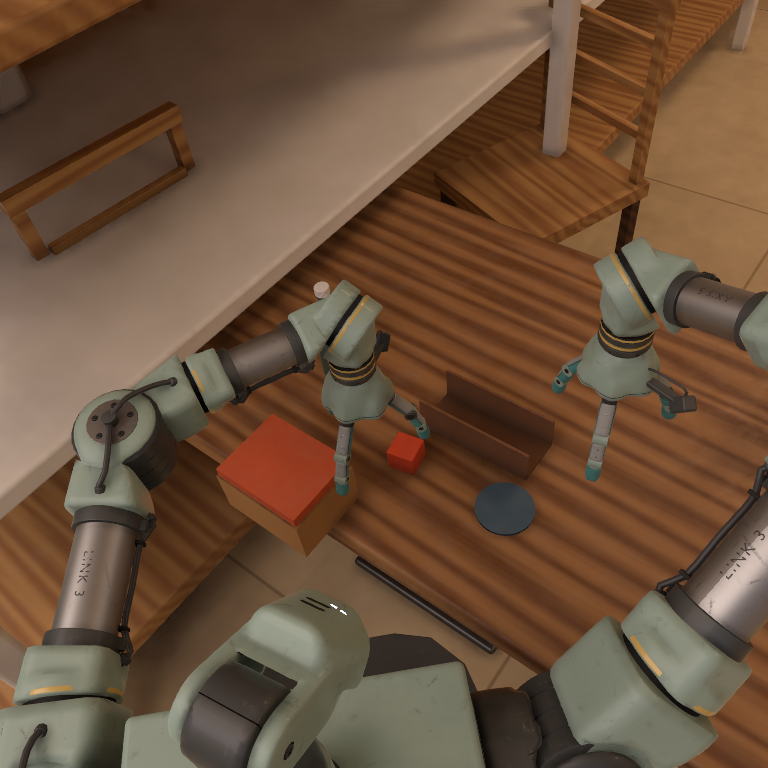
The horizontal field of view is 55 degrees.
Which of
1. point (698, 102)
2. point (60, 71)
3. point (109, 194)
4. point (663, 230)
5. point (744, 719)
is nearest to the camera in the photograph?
point (744, 719)

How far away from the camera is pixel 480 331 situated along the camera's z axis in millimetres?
1501

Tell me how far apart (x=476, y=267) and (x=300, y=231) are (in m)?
0.394

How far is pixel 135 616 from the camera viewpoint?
1.664 metres

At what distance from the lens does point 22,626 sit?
1.675 meters

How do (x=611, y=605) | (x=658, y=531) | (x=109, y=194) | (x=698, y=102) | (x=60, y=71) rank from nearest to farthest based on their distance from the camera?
(x=611, y=605) < (x=658, y=531) < (x=109, y=194) < (x=60, y=71) < (x=698, y=102)

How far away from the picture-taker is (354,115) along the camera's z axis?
1840mm

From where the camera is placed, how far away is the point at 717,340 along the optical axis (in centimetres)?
142.4

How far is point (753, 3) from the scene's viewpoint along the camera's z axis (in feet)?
11.169

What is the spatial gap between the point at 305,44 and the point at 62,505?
4.730 feet

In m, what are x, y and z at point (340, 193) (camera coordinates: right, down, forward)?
(-0.096, -0.422, 1.629)

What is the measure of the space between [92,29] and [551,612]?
2252mm

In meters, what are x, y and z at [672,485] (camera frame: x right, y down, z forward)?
(0.481, 0.169, 1.227)

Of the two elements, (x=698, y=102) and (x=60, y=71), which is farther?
(x=698, y=102)

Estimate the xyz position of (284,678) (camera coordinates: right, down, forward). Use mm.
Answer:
(-107, 317, 792)

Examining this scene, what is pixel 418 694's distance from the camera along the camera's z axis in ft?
1.875

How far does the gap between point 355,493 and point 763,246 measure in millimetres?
2116

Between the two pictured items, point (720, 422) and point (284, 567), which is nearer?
point (720, 422)

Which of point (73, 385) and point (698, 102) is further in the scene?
point (698, 102)

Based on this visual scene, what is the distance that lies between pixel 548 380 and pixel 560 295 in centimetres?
23.8

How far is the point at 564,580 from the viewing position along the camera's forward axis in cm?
113.8

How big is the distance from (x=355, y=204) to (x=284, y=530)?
0.781m

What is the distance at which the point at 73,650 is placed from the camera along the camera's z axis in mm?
646
